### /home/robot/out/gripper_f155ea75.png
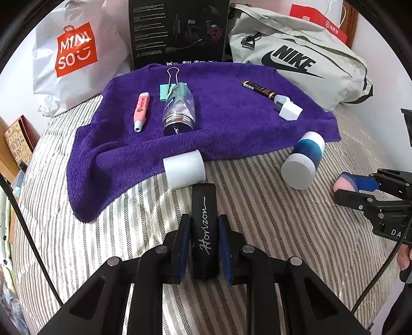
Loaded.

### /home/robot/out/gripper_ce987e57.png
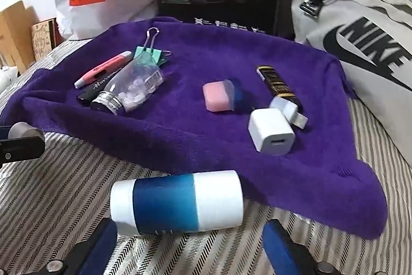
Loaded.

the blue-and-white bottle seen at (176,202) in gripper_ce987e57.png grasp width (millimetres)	34
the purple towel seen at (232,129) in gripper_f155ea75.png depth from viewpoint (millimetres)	137
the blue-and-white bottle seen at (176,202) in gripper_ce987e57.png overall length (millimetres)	75
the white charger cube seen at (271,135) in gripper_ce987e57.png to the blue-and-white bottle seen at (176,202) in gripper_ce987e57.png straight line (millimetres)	83
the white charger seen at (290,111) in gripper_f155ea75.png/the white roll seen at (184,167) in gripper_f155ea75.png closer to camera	white roll
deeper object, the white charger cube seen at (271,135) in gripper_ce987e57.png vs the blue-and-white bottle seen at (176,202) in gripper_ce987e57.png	white charger cube
